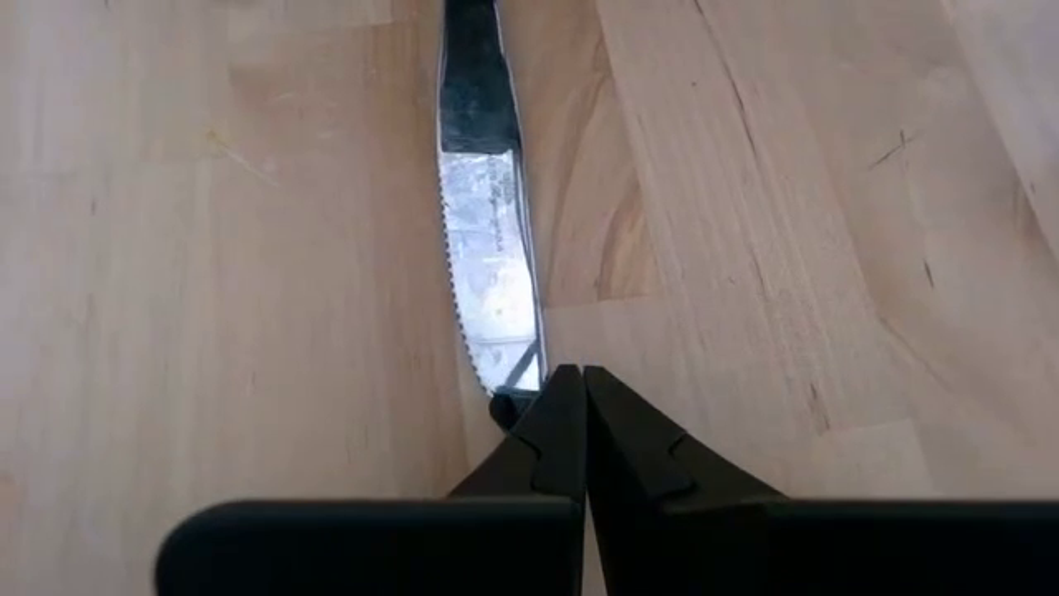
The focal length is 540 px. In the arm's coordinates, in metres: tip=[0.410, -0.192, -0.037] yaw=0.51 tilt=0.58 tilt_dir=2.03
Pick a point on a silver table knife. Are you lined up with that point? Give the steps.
Silver table knife: at (480, 139)
Going straight down, the gripper lands at: (574, 401)
Offset right in the picture ≈ -0.023 m
Offset up in the picture ≈ 0.066 m
Picture right, in the arm's axes = (cos(yaw), sin(yaw)) = (cos(0.51), sin(0.51)) = (0.873, 0.488)
Picture up, in the arm's axes = (-sin(yaw), cos(yaw)) = (-0.488, 0.873)
Move = offset right * picture right + offset up * picture up = -0.023 * (0.873, 0.488) + 0.066 * (-0.488, 0.873) = (-0.052, 0.046) m
New position = tip + move = (0.410, -0.192) + (-0.052, 0.046) = (0.358, -0.146) m
Distance to move = sqrt((-0.052)^2 + 0.046^2) = 0.069 m
Lined up (within 0.02 m)? 0.069 >= 0.02, so no
